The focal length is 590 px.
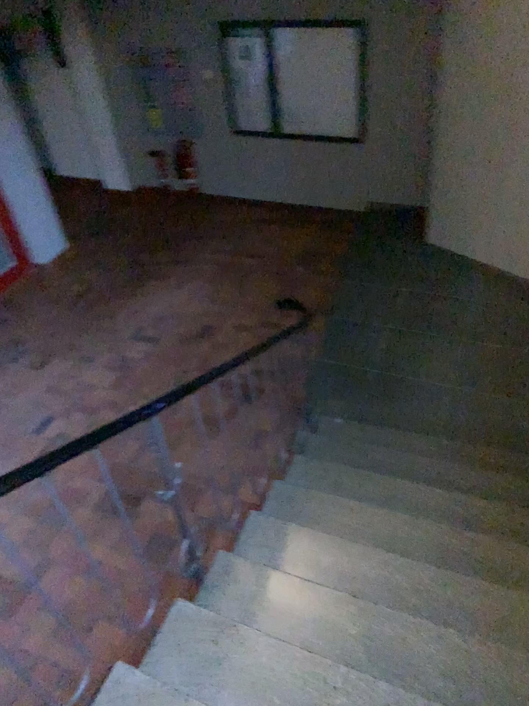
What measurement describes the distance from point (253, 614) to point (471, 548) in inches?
43.0

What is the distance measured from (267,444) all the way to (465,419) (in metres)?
1.40

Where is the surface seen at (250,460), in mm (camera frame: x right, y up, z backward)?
(-90, -826, -4215)

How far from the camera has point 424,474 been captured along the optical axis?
3.25 metres

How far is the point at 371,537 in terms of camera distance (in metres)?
2.58

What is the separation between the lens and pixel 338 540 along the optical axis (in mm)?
2527

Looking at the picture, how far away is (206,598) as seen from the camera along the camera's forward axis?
210 centimetres

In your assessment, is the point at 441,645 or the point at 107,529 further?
the point at 107,529

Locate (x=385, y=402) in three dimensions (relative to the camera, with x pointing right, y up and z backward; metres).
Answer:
(0.88, -0.41, -4.22)

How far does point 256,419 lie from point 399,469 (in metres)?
1.50

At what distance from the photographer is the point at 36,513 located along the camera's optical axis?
4094mm

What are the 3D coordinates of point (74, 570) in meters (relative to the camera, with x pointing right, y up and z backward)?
(-1.19, -1.41, -3.68)

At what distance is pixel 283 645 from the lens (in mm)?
1879

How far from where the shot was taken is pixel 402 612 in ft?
6.98

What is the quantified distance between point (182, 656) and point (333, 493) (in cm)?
129

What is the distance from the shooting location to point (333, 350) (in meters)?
4.79

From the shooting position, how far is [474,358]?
4.58 meters

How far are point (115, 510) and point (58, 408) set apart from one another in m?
1.21

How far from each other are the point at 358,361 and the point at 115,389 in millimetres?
2046
